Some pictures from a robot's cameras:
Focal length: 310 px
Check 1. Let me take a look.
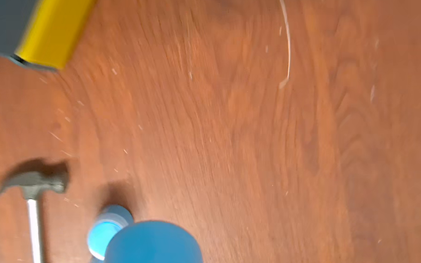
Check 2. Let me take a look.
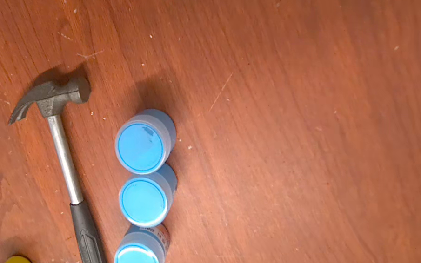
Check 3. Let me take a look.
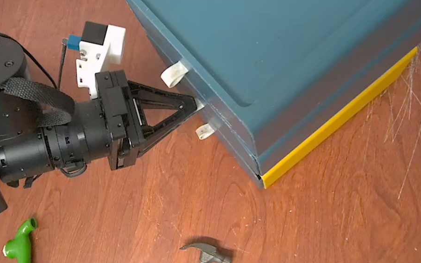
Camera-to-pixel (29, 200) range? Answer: about 47.6 cm
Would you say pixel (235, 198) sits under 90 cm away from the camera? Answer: yes
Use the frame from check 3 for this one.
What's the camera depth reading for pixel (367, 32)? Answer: about 21.7 cm
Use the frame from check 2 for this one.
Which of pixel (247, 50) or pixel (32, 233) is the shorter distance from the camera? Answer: pixel (247, 50)
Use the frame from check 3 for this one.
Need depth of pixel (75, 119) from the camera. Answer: about 26.7 cm
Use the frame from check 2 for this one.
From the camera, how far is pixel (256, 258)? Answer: about 23.0 cm
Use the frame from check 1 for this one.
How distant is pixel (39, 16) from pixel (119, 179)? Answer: about 13.7 cm
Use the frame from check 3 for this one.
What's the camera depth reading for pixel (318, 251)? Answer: about 38.3 cm
